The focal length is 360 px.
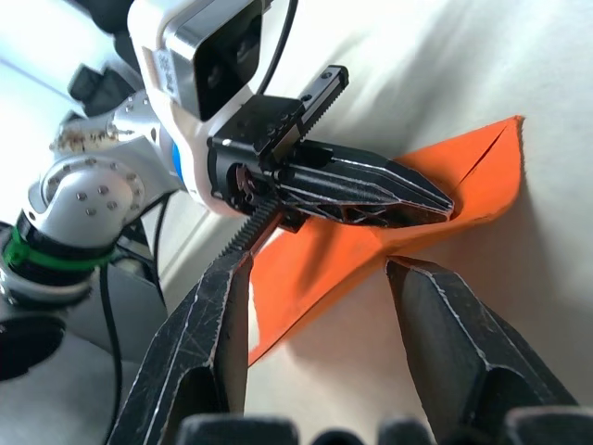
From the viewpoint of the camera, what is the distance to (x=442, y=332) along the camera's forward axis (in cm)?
7.0

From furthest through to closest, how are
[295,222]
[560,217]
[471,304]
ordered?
[295,222] → [560,217] → [471,304]

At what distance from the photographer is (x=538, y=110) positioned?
0.436 ft

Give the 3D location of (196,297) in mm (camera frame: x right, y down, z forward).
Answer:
(-20, 15, 72)

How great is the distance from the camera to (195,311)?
2.69 inches

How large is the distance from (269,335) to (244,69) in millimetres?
109

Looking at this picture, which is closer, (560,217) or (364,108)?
(560,217)

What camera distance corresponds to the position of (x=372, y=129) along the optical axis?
0.212 metres

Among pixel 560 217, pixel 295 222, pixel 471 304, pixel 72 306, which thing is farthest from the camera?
pixel 72 306

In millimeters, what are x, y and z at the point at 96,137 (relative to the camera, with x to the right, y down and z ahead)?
(-109, -45, 195)

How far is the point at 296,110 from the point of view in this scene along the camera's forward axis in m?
0.156

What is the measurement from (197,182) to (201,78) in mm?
52

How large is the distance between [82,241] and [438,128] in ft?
0.689

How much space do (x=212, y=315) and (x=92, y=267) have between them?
211 mm

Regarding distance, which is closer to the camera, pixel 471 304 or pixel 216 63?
pixel 471 304

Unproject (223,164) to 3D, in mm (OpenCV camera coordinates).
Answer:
(-31, -24, 156)

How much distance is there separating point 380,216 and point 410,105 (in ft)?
0.298

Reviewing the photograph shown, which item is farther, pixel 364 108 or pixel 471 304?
pixel 364 108

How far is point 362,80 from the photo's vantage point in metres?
0.240

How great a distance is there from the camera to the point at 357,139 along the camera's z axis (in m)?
0.219

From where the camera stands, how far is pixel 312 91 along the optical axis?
6.70 inches

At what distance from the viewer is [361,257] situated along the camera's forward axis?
0.109m

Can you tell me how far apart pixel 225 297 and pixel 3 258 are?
0.226 meters
